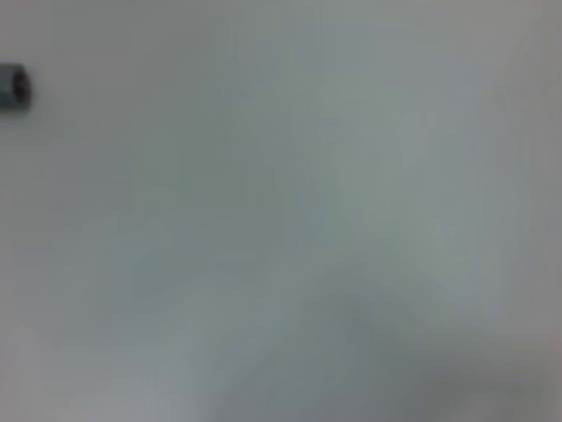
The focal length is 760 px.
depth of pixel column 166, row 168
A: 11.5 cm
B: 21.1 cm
B

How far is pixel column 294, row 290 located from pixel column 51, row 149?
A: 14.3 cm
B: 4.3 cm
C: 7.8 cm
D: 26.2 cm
C

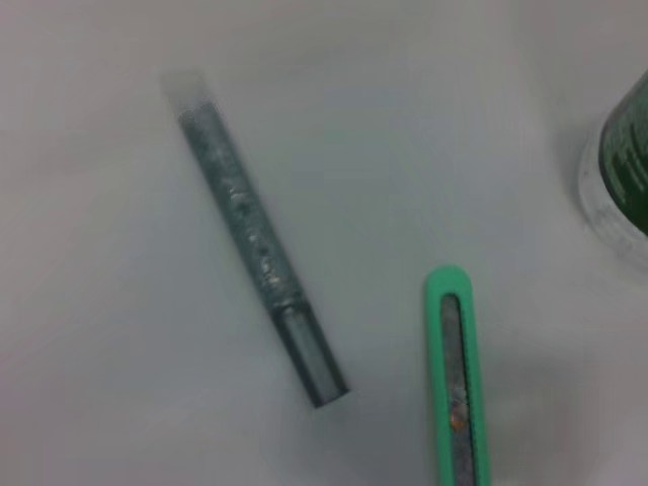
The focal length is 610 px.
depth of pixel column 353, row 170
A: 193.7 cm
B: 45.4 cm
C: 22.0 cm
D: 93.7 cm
C

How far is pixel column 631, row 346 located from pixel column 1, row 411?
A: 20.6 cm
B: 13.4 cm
A

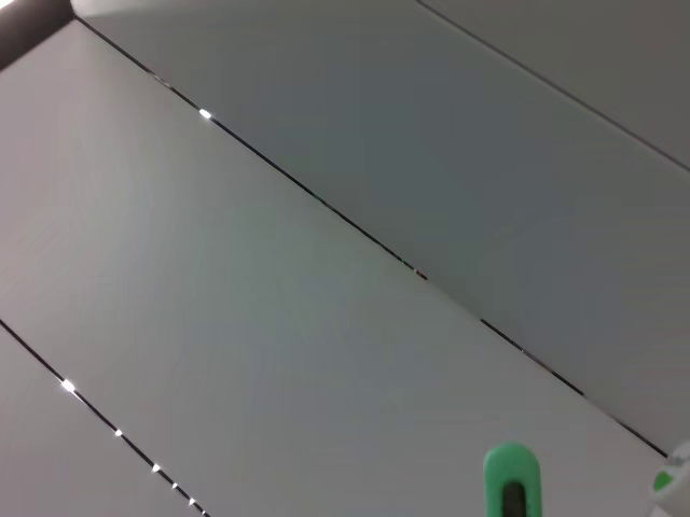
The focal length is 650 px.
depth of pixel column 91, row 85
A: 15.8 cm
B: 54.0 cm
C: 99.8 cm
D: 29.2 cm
C

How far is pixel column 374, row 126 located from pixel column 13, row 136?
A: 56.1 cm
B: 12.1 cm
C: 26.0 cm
A

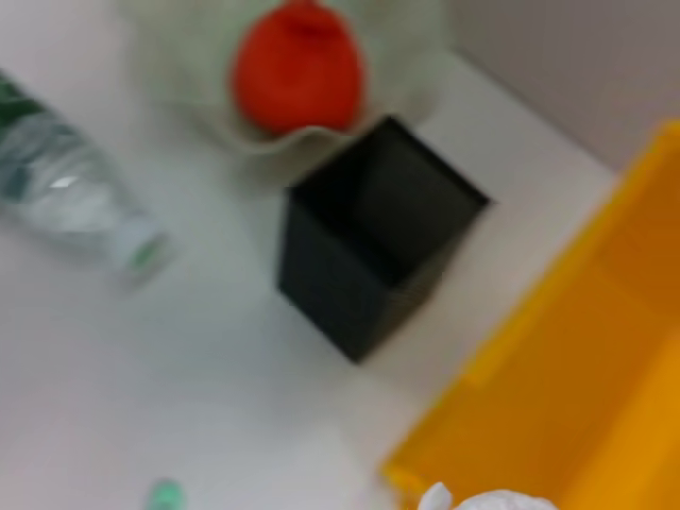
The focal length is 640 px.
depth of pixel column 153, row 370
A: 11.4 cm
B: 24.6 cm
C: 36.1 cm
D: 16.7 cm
C

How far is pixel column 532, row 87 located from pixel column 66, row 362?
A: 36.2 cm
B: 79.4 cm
A

